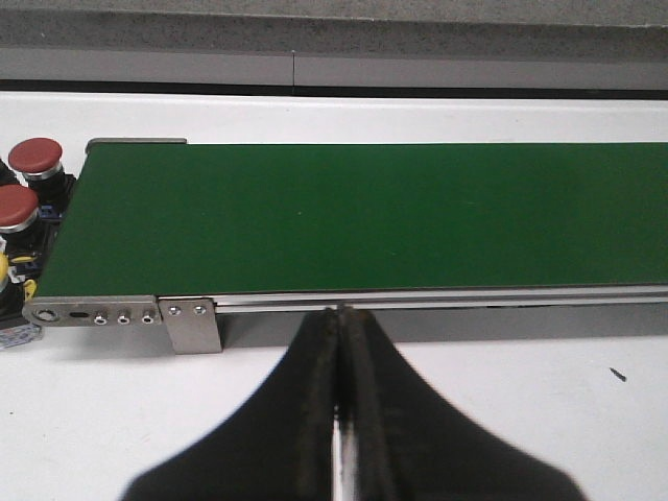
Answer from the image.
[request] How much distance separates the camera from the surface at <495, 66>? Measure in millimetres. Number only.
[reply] 581
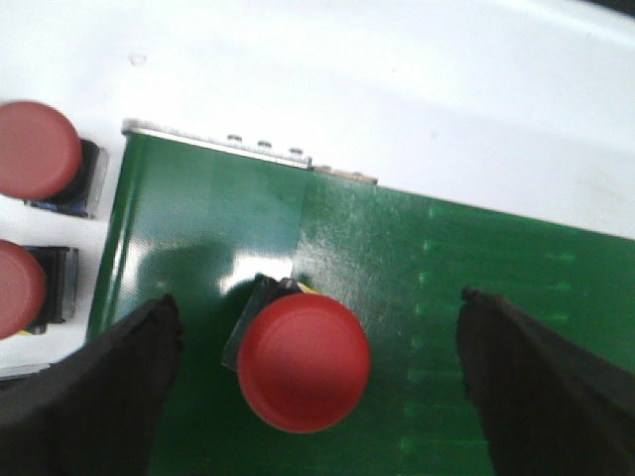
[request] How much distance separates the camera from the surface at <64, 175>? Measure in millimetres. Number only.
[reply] 191
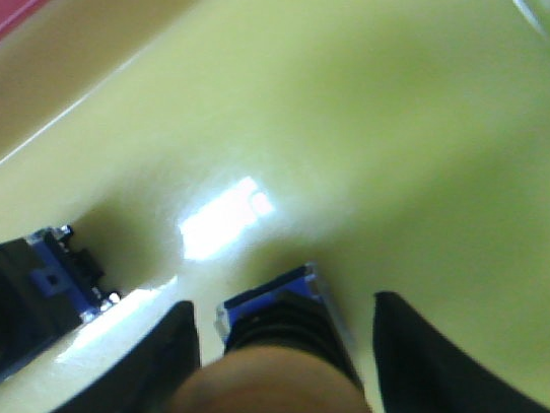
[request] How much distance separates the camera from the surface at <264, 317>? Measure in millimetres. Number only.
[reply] 126
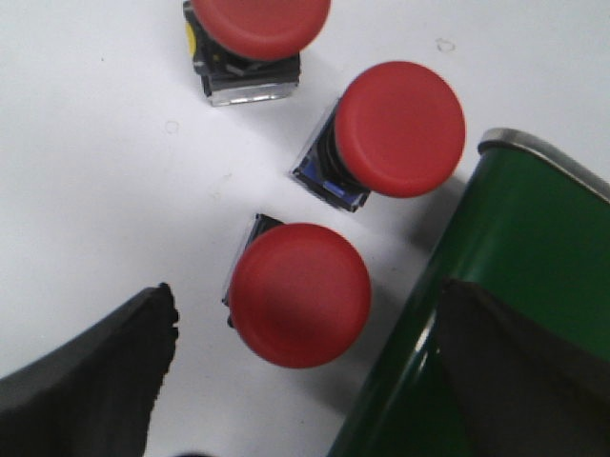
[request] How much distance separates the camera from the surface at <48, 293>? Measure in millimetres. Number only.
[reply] 180
